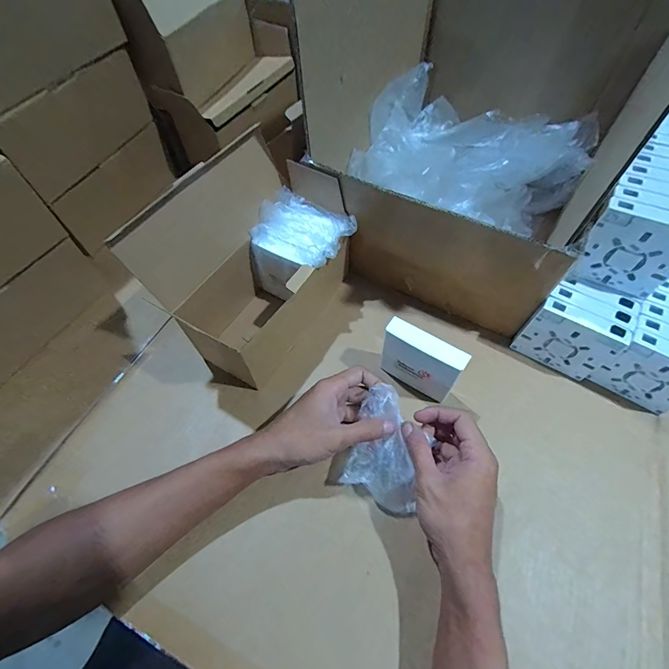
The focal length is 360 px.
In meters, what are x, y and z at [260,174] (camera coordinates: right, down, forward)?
(-0.086, -0.184, 0.411)

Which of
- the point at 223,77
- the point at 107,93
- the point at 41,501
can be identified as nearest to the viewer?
the point at 41,501

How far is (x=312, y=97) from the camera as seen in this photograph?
36.4 cm

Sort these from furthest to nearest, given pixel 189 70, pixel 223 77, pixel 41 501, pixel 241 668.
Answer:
1. pixel 223 77
2. pixel 189 70
3. pixel 41 501
4. pixel 241 668

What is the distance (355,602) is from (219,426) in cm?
22.1

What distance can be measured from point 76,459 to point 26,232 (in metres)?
0.25

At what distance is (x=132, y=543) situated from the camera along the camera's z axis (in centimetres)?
29.7

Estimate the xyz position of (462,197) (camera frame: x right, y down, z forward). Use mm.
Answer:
(167, -180, 466)

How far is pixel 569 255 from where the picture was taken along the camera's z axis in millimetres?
331

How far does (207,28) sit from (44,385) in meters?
0.53

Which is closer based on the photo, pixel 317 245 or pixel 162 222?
pixel 162 222

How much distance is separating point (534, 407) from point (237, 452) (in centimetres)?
33.1

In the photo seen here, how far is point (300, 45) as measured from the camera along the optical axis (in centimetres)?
31.5

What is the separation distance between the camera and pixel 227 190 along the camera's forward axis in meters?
0.39

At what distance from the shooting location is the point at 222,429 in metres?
0.41

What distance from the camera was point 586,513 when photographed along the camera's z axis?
361 millimetres

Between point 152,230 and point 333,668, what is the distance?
0.41 metres

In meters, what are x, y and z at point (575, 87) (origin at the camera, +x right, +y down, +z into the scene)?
(0.314, -0.322, 0.466)

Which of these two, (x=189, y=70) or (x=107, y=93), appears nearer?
(x=107, y=93)

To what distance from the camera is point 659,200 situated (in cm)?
33.6

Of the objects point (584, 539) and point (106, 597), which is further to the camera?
point (584, 539)

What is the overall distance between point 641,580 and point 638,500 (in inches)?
2.83

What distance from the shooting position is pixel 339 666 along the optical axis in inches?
11.59
